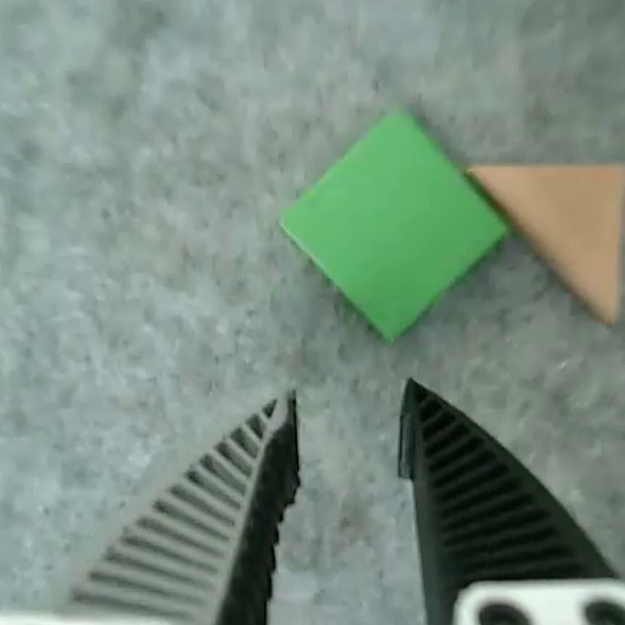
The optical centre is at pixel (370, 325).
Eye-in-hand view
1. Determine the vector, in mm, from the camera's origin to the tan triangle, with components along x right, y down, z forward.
(43, -26, 140)
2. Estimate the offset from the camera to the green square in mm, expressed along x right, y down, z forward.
(5, -22, 135)
